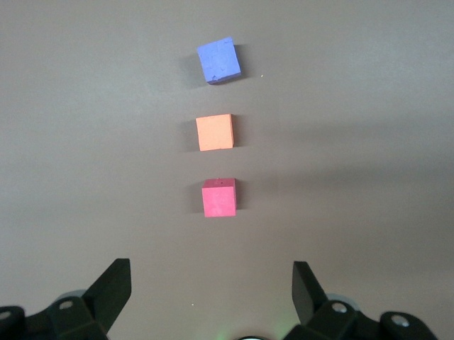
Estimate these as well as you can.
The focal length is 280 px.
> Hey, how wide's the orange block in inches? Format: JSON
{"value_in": 2.4}
